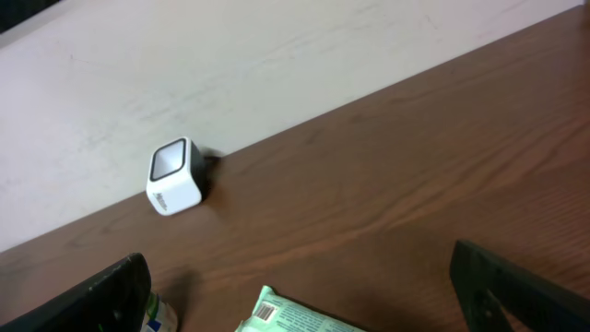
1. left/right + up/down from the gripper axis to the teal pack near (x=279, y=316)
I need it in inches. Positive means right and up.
[-0.4, -5.8]
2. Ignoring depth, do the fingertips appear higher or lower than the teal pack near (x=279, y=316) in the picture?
higher
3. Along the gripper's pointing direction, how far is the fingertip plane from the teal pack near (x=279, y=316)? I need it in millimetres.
102
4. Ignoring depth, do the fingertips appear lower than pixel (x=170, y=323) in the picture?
no
